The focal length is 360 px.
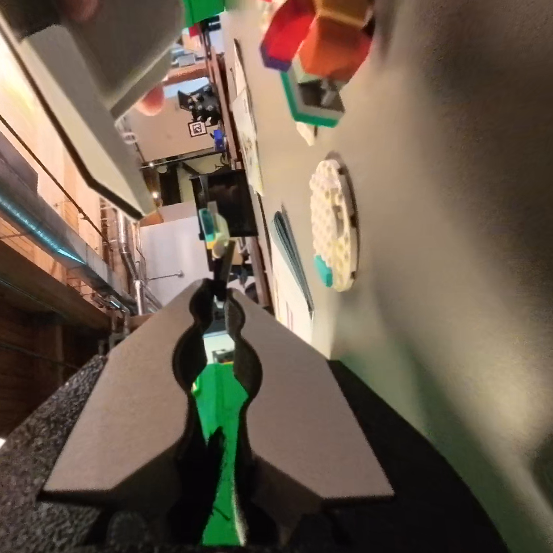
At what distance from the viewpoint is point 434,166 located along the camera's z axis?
0.102 meters

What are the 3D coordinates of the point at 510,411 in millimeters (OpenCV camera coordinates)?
(49, 31, 84)

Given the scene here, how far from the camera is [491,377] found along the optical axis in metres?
0.089

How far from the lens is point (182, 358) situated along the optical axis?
93 millimetres

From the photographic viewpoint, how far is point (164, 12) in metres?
0.134

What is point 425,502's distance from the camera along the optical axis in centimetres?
6.3

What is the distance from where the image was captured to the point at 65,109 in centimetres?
11.8

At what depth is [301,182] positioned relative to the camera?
0.856 feet

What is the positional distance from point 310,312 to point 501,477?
0.675 ft

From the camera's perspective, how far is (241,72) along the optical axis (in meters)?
0.505

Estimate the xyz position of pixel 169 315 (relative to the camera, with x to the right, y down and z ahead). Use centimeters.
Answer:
(-3.4, 1.3, 10.8)

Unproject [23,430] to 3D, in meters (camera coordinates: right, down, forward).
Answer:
(-0.053, 0.032, 0.063)

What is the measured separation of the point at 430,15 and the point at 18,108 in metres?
6.041

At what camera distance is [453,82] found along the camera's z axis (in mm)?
92

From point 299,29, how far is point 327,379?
9.8 centimetres
